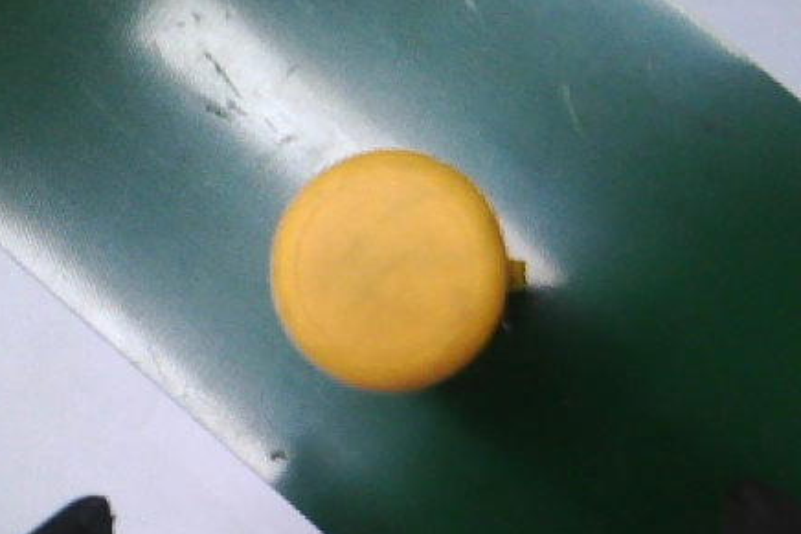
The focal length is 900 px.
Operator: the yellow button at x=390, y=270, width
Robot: 2.7 cm
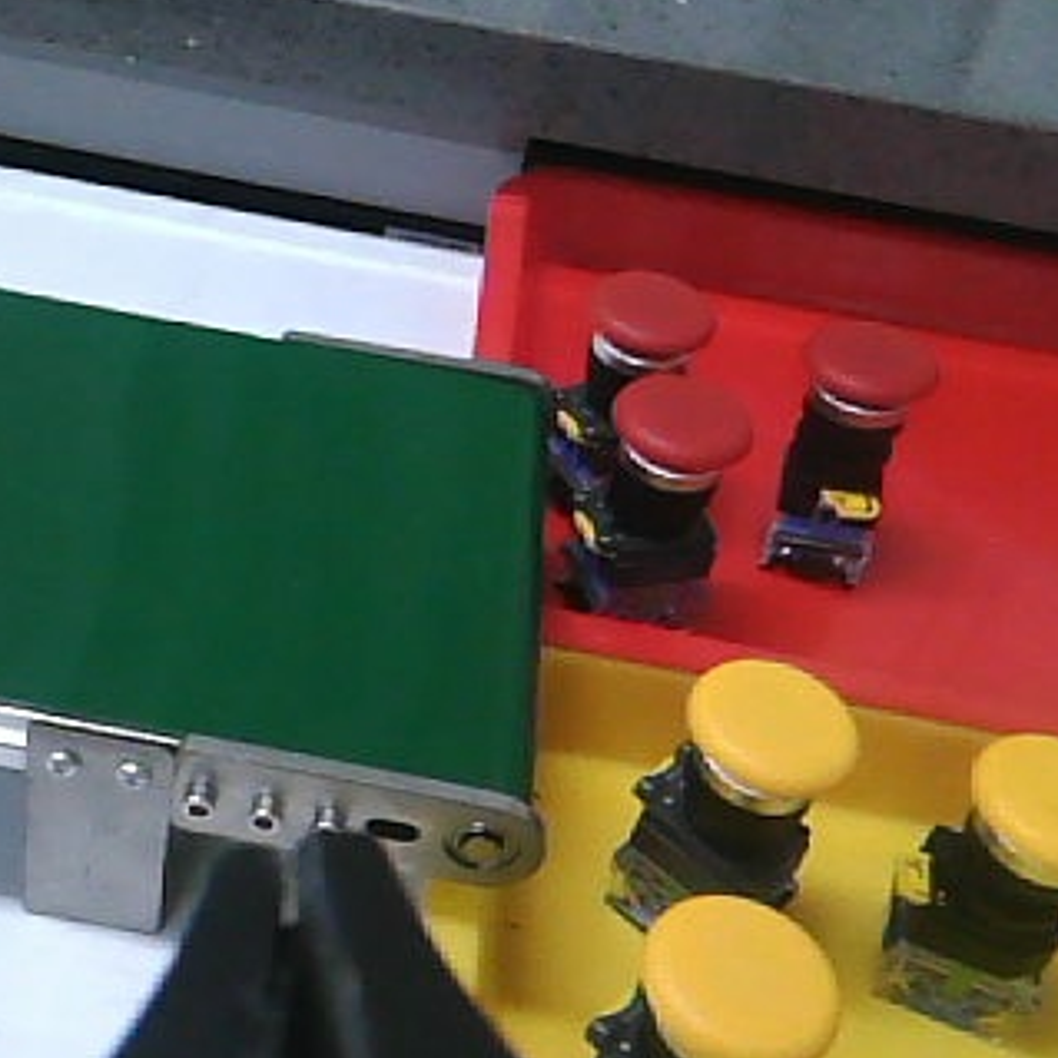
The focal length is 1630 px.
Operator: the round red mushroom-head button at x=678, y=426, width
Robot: 3.5 cm
